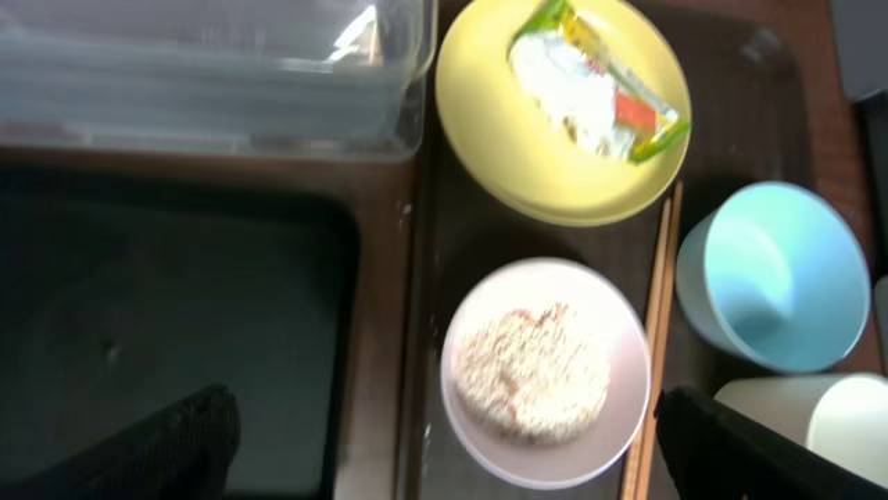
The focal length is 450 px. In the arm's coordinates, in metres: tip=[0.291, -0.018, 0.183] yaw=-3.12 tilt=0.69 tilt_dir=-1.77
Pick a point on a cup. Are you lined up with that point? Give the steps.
Cup: pixel (772, 277)
Going straight down, the gripper lands at: (389, 371)
Gap right in the image ≈ 0.275 m
Gap up in the image ≈ 0.067 m
Image right, in the arm's axes = (cos(yaw), sin(yaw)) = (cos(-3.12), sin(-3.12)) = (-1.000, -0.022)
Image up, in the arm's axes = (-sin(yaw), cos(yaw)) = (0.022, -1.000)
Move = gap right · image right + gap up · image up = 0.275 · (-1.000, -0.022) + 0.067 · (0.022, -1.000) = (-0.274, -0.073) m
Target = tip + move = (0.291, -0.018) + (-0.274, -0.073) = (0.017, -0.091) m
Distance to move = √((-0.274)² + (-0.073)²) = 0.284 m
Lined up (within 0.02 m)? 0.284 ≥ 0.02, so no
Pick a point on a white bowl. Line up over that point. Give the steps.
White bowl: pixel (537, 282)
Going straight down, the gripper lands at: (389, 371)
Gap right in the image ≈ 0.084 m
Gap up in the image ≈ 0.053 m
Image right, in the arm's axes = (cos(yaw), sin(yaw)) = (cos(-3.12), sin(-3.12)) = (-1.000, -0.022)
Image up, in the arm's axes = (-sin(yaw), cos(yaw)) = (0.022, -1.000)
Move = gap right · image right + gap up · image up = 0.084 · (-1.000, -0.022) + 0.053 · (0.022, -1.000) = (-0.083, -0.055) m
Target = tip + move = (0.291, -0.018) + (-0.083, -0.055) = (0.208, -0.073) m
Distance to move = √((-0.083)² + (-0.055)²) = 0.100 m
Lined up already (within 0.02 m)? 0.100 ≥ 0.02, so no
